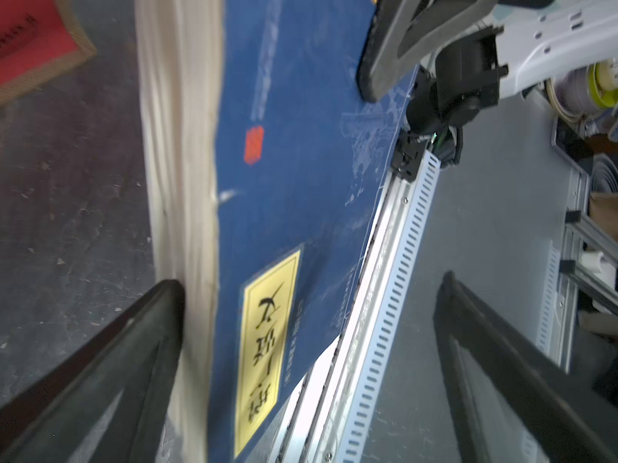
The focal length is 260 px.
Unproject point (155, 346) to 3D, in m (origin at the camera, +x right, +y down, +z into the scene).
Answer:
(-0.047, 0.033, 0.080)

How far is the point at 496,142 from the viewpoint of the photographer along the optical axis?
572 mm

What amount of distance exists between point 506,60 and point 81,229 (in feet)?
1.58

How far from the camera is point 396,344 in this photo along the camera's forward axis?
1.303 ft

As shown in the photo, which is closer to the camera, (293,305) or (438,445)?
(293,305)

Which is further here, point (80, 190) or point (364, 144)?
point (80, 190)

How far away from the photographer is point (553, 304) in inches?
22.14

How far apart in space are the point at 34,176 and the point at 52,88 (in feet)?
0.30

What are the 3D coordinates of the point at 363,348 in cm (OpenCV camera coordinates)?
(7.7, 15.5, 37.2)

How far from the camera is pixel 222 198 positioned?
6.3 cm

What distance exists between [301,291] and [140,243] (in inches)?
10.22

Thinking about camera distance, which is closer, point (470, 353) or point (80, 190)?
point (470, 353)

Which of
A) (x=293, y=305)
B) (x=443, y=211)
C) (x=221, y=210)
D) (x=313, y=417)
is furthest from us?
(x=443, y=211)

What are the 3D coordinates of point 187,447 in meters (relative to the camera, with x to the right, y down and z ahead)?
(-0.049, 0.082, 0.106)

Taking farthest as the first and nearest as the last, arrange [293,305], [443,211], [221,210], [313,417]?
[443,211]
[313,417]
[293,305]
[221,210]

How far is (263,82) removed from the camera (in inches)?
2.36

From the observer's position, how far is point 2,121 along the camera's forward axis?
25.7 cm

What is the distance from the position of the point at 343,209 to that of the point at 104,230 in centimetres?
29.5

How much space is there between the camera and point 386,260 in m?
0.42

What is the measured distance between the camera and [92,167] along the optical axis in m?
0.30

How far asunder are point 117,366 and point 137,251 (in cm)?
27.4

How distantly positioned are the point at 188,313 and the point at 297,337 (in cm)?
7.0

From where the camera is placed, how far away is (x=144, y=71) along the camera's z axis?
66 mm
